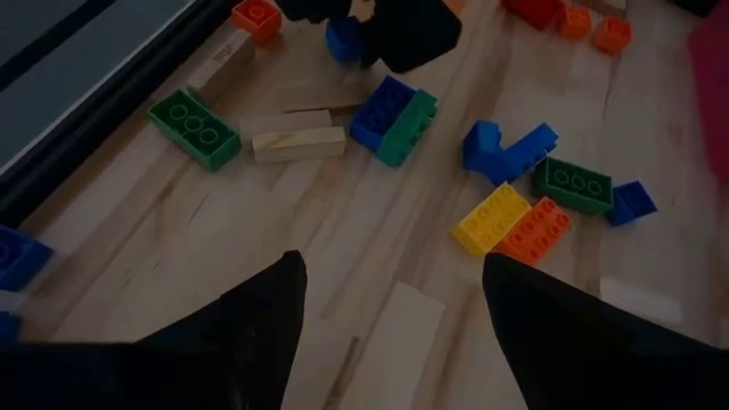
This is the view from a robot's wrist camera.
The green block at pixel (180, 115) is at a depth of twenty-nine centimetres.
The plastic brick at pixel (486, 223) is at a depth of twenty-nine centimetres.
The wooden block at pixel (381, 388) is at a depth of twenty-five centimetres.
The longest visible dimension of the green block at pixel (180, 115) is seven centimetres.
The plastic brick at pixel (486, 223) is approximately three centimetres in width.
